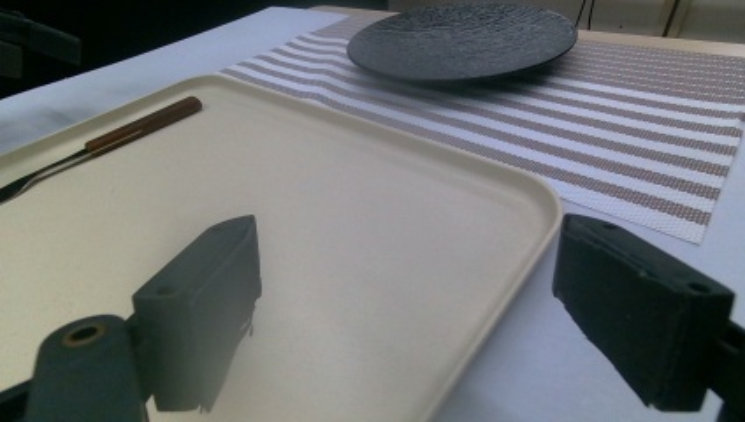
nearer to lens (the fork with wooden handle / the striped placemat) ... The striped placemat
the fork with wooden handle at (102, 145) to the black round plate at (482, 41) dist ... 35 cm
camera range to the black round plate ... 38 cm
